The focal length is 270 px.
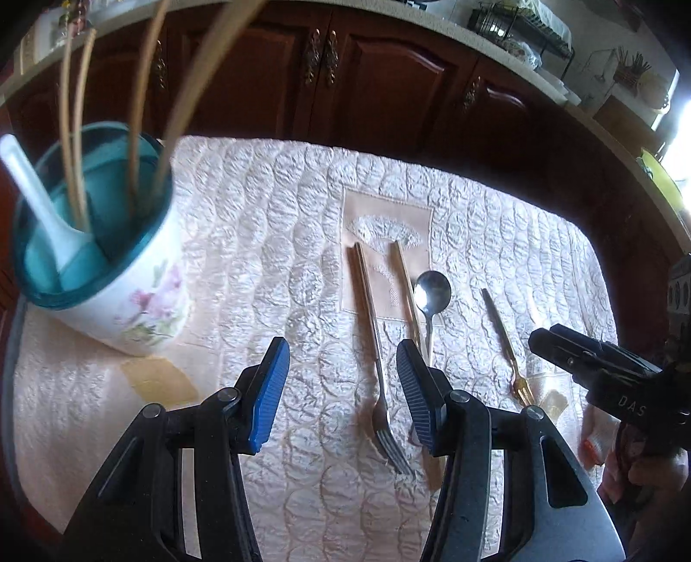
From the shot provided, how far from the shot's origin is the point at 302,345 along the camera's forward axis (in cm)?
20.1

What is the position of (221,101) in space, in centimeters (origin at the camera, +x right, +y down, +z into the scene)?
(-31.5, -47.6, 52.6)

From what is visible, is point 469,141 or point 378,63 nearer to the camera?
point 378,63

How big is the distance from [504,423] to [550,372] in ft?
0.846

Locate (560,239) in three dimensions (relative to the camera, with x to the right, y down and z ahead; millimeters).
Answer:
(348, -69, 314)

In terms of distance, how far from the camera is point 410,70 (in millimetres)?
506

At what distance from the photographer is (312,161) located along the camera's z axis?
252 mm

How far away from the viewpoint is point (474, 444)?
55 mm

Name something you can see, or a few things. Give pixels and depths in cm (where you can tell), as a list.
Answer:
- small gold fork [504,344]: 24.0 cm
- white spoon [38,204]
- metal spoon [432,292]: 24.2 cm
- loose chopstick [409,294]: 24.2 cm
- silver fork [376,344]: 21.2 cm

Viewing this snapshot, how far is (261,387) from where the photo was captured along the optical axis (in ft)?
0.272

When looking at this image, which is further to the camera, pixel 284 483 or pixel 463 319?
pixel 463 319

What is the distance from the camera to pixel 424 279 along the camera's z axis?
0.803ft

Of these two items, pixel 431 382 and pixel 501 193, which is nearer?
pixel 431 382

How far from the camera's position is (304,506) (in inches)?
5.28

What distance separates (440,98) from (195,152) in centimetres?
66.9

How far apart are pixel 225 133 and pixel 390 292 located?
0.681m

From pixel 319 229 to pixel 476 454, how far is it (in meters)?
0.234

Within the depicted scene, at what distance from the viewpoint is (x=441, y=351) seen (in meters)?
0.222
